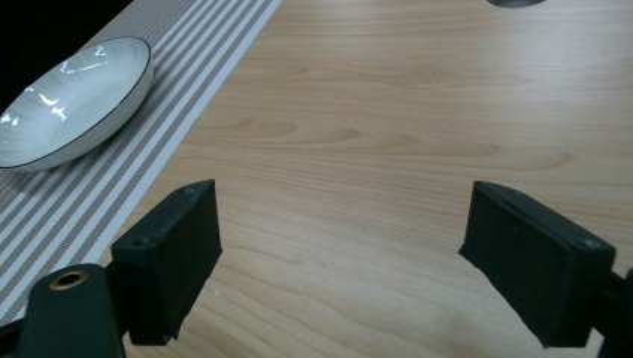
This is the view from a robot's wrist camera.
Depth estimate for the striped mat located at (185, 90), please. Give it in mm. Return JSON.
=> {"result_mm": 317}
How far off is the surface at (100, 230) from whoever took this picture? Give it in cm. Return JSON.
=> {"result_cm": 24.0}
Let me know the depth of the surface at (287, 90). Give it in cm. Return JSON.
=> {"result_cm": 26.9}
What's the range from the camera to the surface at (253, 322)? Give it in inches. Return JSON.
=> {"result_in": 6.6}
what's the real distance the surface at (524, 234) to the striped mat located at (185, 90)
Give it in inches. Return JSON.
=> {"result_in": 12.5}
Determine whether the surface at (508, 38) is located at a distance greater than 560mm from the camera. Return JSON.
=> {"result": false}
